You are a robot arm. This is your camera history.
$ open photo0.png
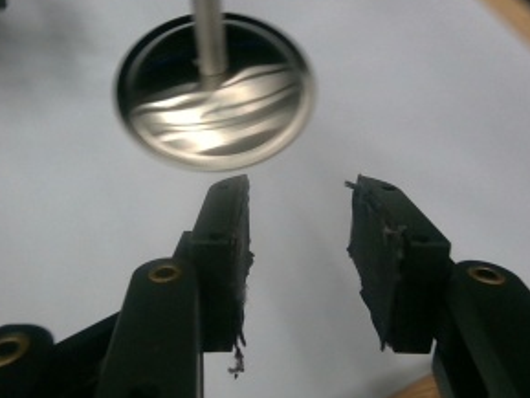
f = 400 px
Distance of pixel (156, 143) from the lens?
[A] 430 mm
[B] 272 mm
B
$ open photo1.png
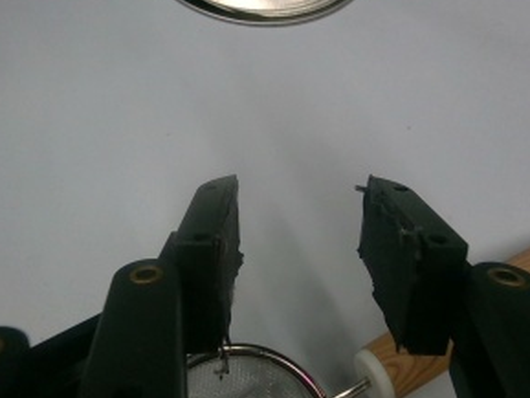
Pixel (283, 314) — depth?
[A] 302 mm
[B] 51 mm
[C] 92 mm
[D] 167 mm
D
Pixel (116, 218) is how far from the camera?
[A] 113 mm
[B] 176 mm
B
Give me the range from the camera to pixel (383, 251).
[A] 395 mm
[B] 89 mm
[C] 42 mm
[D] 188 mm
B
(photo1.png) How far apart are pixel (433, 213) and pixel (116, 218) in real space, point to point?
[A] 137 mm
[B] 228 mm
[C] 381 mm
A
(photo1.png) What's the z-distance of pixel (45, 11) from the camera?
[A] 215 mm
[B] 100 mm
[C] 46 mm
A
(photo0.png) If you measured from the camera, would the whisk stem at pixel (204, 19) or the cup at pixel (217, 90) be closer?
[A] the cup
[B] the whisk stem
B
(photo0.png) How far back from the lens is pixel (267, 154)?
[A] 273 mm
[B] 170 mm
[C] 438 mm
A
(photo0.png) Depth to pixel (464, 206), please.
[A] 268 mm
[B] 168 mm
A
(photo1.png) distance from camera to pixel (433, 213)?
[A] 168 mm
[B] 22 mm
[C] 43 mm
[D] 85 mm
D
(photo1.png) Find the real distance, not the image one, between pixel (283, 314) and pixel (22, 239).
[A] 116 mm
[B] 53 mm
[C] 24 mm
A
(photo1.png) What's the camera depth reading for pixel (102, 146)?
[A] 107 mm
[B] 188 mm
B
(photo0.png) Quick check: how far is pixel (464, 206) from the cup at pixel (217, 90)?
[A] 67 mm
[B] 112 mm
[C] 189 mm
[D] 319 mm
C
